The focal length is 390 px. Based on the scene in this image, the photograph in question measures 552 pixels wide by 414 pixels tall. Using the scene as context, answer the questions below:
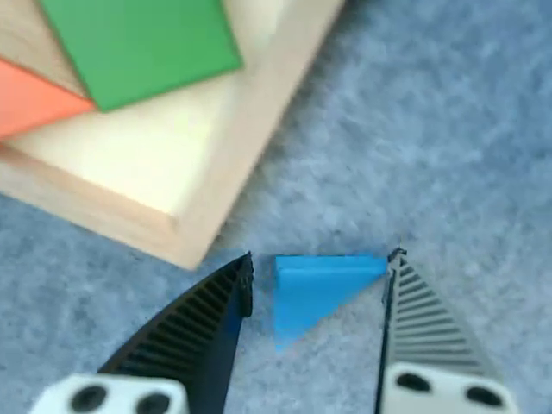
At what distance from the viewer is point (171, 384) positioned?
7.3 centimetres

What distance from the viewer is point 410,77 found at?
3.91 inches

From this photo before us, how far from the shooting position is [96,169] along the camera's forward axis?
10.7 cm

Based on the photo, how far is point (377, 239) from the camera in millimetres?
122

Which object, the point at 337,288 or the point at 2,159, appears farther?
the point at 337,288

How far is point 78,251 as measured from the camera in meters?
0.122

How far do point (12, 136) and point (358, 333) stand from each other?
0.123m

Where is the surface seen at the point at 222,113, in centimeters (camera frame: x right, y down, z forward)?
(-1.4, -2.4, 10.0)

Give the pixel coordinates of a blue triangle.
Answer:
[315,292]

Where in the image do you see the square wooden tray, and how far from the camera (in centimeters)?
[260,147], 9.9 centimeters

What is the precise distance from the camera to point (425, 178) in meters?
0.112

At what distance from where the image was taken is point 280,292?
12.2 centimetres

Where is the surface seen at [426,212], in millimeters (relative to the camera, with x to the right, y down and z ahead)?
(45, 1, 118)

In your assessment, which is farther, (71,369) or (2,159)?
(71,369)

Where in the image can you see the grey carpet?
(448,129)

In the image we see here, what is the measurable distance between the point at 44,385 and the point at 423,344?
0.144 m

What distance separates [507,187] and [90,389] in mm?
117

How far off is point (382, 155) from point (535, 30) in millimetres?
46

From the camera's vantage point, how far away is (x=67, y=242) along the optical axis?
0.120 m

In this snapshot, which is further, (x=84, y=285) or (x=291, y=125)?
(x=84, y=285)
